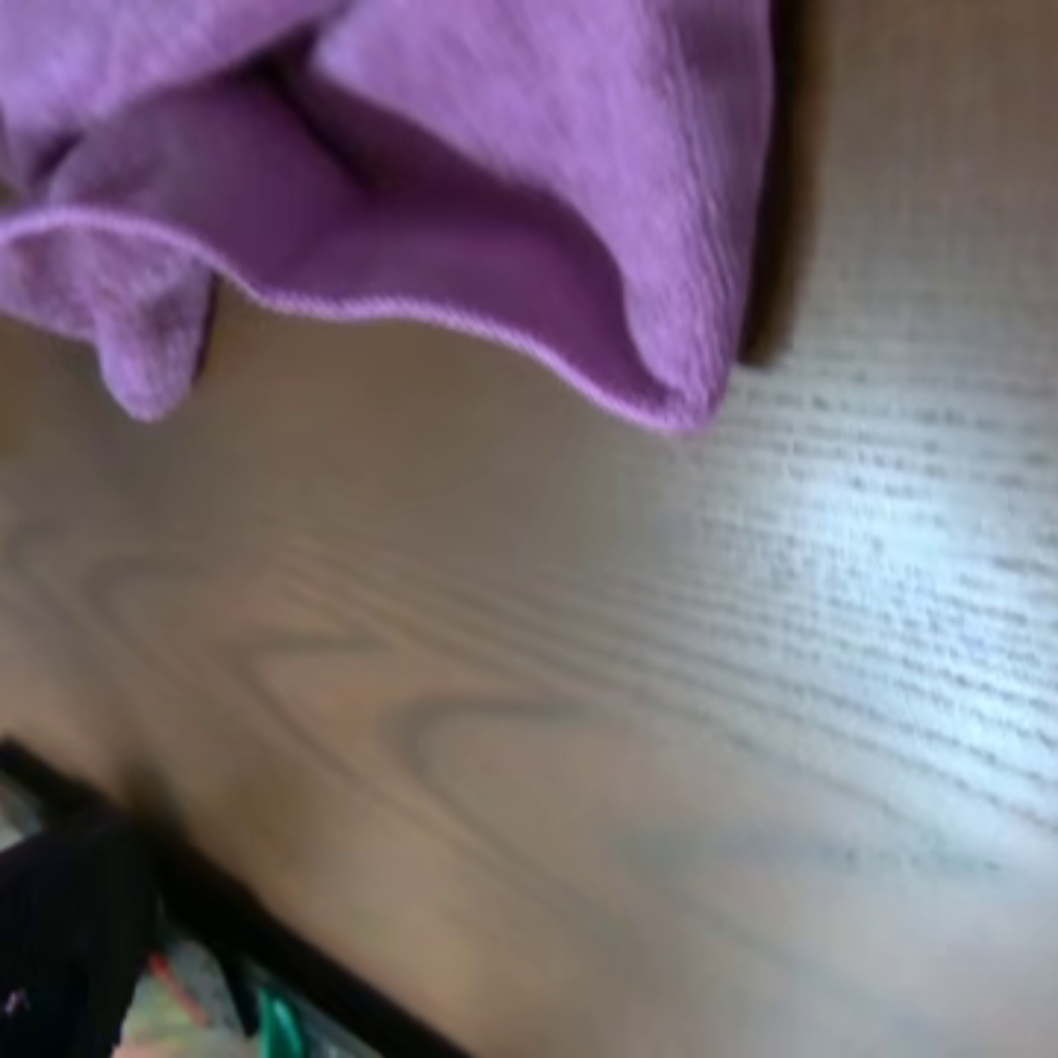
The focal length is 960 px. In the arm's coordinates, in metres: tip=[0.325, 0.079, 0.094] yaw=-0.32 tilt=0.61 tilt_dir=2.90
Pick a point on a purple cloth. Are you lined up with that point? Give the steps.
Purple cloth: pixel (459, 163)
Spot straight below the gripper: (942, 497)
Error right in the image ≈ -0.111 m
Error up in the image ≈ 0.050 m
Image right, in the arm's axes = (cos(yaw), sin(yaw)) = (cos(-0.32), sin(-0.32)) = (0.949, -0.315)
Image up, in the arm's axes = (-sin(yaw), cos(yaw)) = (0.315, 0.949)
Move = error right × image right + error up × image up = -0.111 × (0.949, -0.315) + 0.050 × (0.315, 0.949) = (-0.090, 0.082) m
Target = tip + move = (0.325, 0.079) + (-0.090, 0.082) = (0.235, 0.161) m
Distance to move = √((-0.090)² + 0.082²) = 0.122 m
Lined up (within 0.02 m)? 0.122 ≥ 0.02, so no
